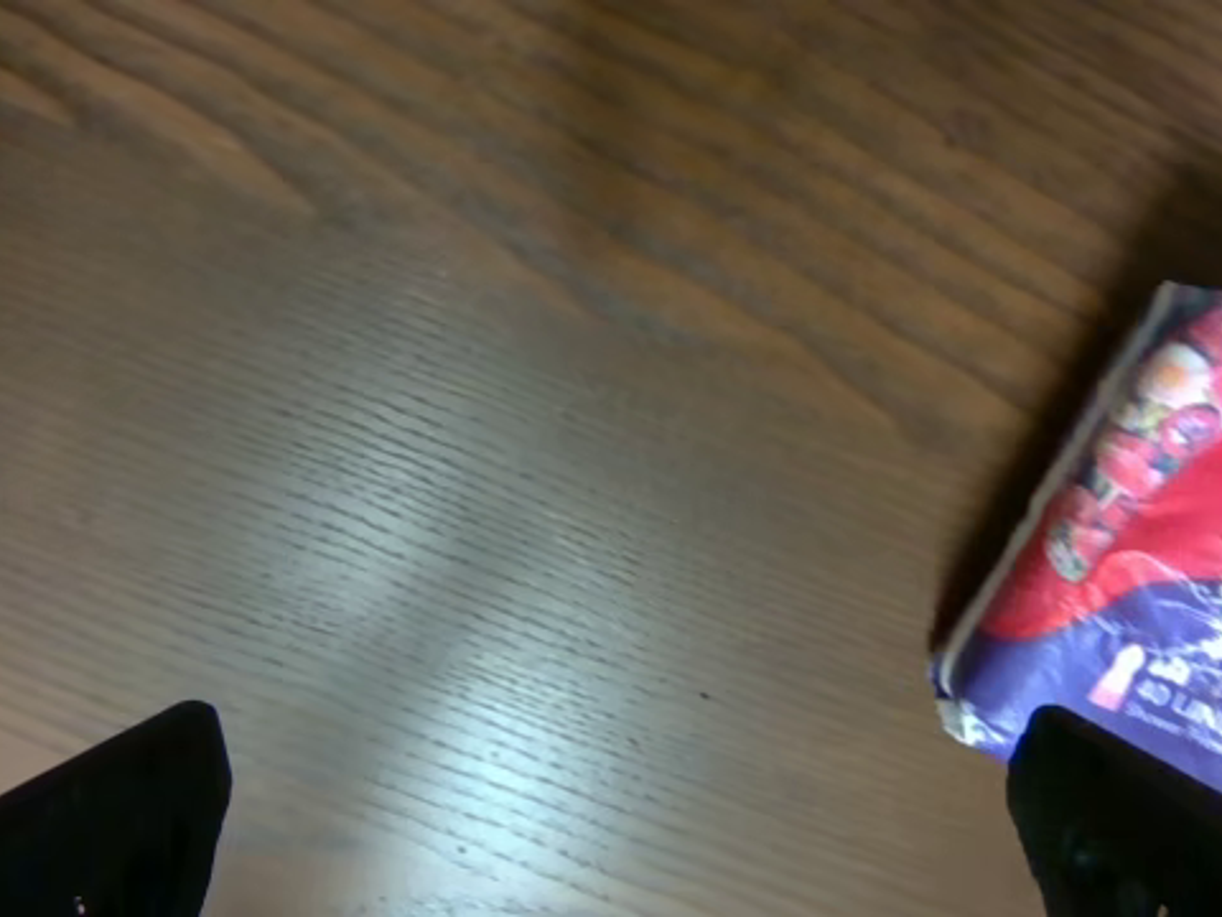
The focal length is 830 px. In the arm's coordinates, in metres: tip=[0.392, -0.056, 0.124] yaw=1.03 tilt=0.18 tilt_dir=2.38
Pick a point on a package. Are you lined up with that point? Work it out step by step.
Package: pixel (1195, 610)
Where the gripper would land: (589, 452)
Offset right in the picture ≈ 0.131 m
Offset up in the picture ≈ -0.020 m
Picture right, in the arm's axes = (cos(yaw), sin(yaw)) = (cos(1.03), sin(1.03)) = (0.515, 0.857)
Picture up, in the arm's axes = (-sin(yaw), cos(yaw)) = (-0.857, 0.515)
Move = offset right * picture right + offset up * picture up = 0.131 * (0.515, 0.857) + (-0.020) * (-0.857, 0.515) = (0.085, 0.102) m
New position = tip + move = (0.392, -0.056) + (0.085, 0.102) = (0.477, 0.046) m
Distance to move = sqrt(0.085^2 + 0.102^2) = 0.133 m
Lined up (within 0.02 m)? 0.133 >= 0.02, so no
